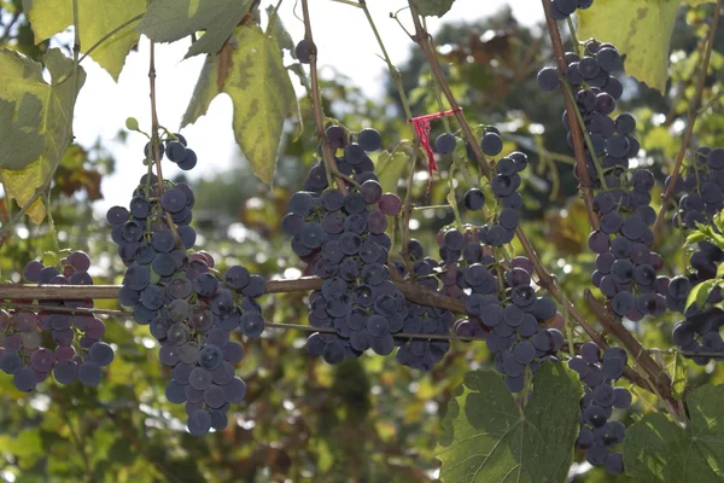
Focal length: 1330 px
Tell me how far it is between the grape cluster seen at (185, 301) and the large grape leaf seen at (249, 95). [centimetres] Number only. 20.3
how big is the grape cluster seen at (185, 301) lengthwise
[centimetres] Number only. 15.2
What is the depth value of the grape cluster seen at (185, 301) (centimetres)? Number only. 77.3
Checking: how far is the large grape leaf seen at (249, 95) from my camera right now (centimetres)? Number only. 92.3
